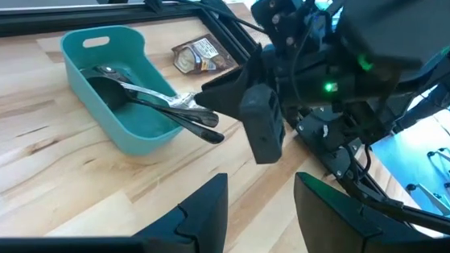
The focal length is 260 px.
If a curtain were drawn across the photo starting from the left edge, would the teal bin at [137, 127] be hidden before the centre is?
yes
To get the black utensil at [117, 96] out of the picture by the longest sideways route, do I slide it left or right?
right
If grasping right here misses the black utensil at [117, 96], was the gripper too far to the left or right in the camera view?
right
